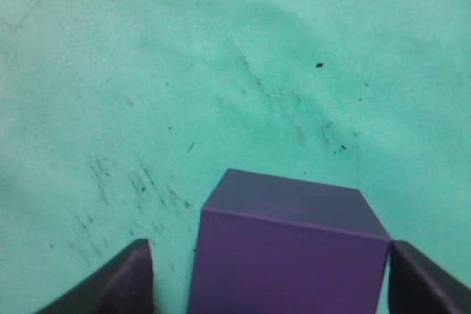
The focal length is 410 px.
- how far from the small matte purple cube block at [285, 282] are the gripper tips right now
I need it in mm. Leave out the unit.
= 14
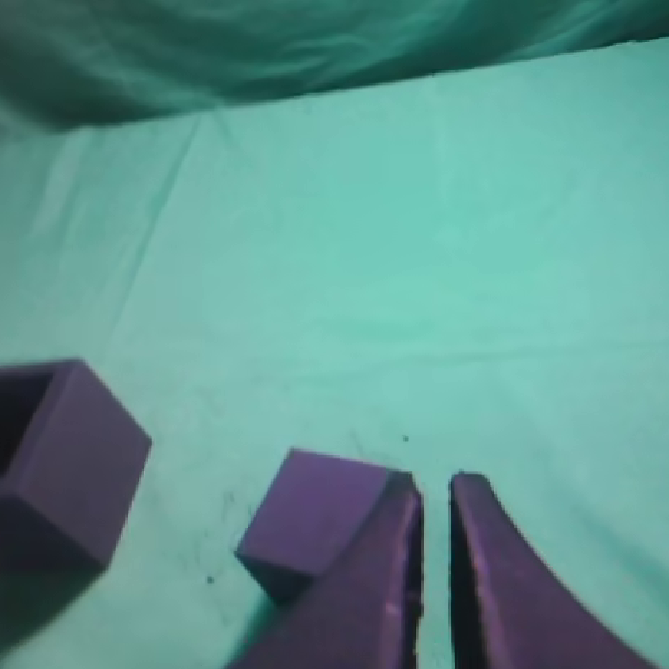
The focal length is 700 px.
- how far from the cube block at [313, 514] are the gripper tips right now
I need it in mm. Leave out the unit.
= 197
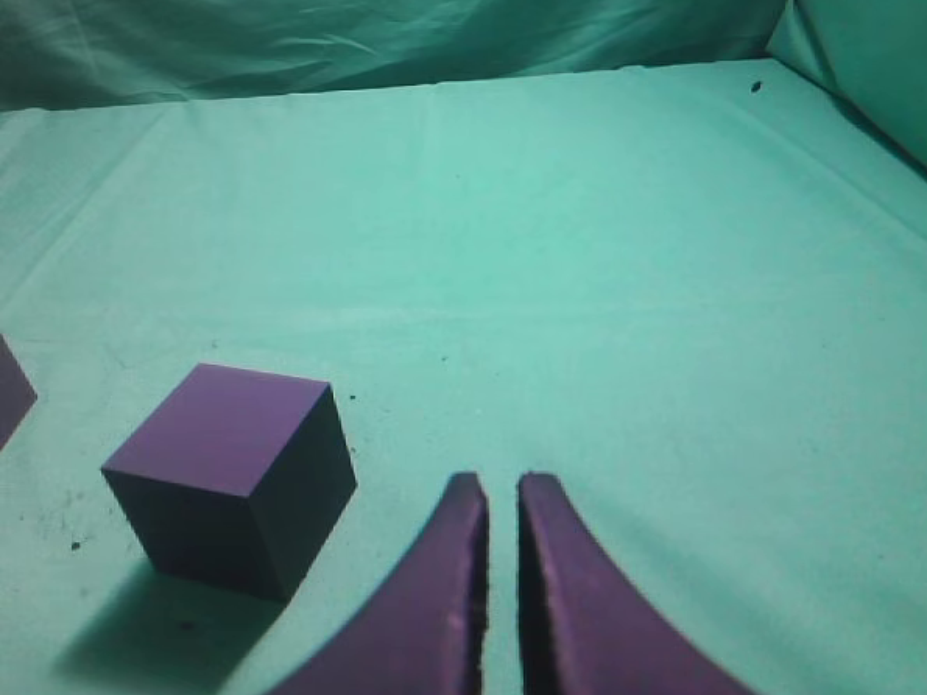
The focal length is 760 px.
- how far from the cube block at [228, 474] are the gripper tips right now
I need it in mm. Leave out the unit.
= 149
